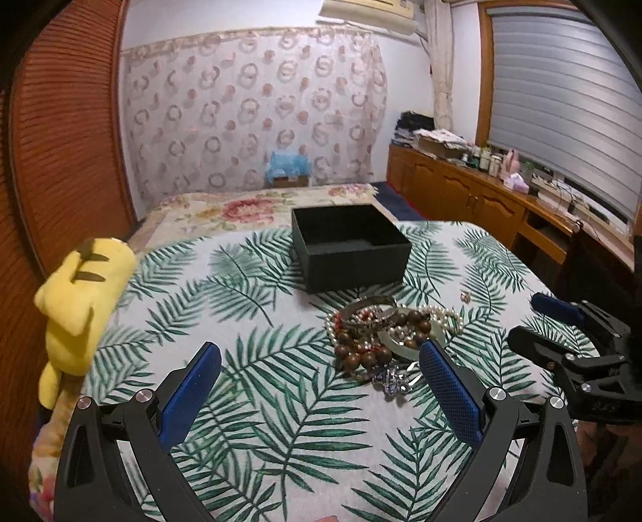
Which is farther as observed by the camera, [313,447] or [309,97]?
[309,97]

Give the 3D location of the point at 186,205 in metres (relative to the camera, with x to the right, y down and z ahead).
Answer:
(-0.739, -0.372, 1.177)

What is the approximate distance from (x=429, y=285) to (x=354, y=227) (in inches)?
5.89

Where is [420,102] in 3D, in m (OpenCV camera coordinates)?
(0.984, -1.695, 1.876)

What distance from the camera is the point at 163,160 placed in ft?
5.39

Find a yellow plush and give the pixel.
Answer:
(80, 304)

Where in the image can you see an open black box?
[349,245]

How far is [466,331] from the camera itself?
0.805ft

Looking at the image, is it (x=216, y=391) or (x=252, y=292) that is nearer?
(x=216, y=391)

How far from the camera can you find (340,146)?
201.6 centimetres

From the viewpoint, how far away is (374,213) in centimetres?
36.7

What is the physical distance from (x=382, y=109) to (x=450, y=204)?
1138 mm

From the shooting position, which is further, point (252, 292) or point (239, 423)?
point (252, 292)

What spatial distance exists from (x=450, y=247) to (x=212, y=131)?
203.3 centimetres

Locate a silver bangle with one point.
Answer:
(371, 309)

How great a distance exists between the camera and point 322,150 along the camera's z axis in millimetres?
2019

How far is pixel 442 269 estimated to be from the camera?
341mm

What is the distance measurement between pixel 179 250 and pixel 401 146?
2.24m

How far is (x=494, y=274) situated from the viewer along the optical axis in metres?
0.34

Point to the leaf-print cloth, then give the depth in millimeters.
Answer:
[256,313], 263 millimeters

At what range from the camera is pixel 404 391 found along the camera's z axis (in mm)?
188
